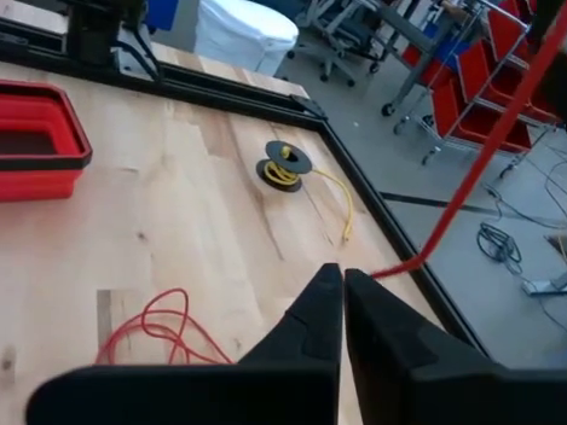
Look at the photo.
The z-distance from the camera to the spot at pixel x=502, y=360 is 5 ft.
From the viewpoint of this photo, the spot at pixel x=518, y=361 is 6 ft away.
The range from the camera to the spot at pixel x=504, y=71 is 9 ft.
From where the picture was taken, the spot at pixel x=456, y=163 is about 11 ft away.
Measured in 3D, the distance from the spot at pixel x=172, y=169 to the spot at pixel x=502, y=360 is 6 ft.
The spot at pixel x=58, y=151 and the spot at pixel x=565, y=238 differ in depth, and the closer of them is the spot at pixel x=58, y=151.
